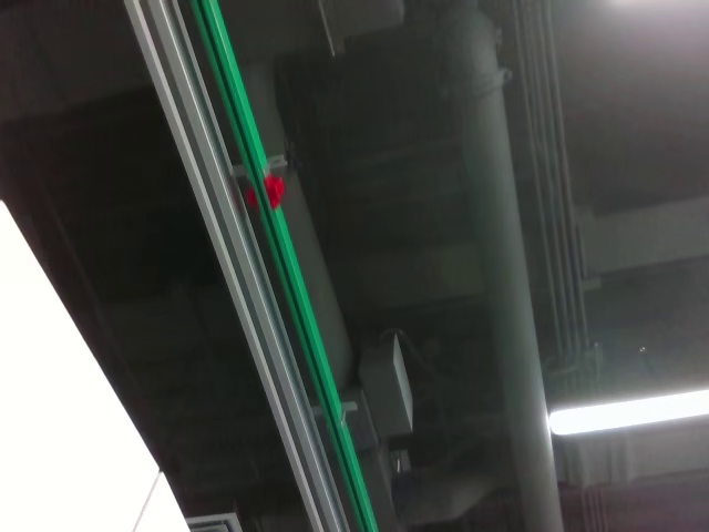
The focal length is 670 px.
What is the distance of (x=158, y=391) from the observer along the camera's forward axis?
2.34 meters

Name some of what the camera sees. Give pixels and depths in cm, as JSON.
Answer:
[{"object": "green rail", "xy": [277, 254], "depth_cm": 201.0}]

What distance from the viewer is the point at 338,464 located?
7.330 feet

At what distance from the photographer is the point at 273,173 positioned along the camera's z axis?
6.902 ft

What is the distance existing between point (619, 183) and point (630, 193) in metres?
0.05

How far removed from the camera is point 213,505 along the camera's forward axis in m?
2.40

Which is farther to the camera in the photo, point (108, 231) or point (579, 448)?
point (579, 448)

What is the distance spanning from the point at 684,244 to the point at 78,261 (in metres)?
2.02

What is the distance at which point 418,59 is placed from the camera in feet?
6.86

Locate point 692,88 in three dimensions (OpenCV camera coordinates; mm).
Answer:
(1064, -559, 2098)

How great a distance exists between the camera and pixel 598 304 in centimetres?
239.3

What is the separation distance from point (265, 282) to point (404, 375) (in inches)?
26.60

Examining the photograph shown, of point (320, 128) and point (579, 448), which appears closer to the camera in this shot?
point (320, 128)

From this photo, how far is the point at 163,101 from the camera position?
184.1 centimetres

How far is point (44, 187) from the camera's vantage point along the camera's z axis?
2178mm

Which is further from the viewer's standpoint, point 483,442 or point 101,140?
point 483,442

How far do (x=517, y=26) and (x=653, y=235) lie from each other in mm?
840

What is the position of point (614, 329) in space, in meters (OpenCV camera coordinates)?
(0.953, 0.215, 2.426)
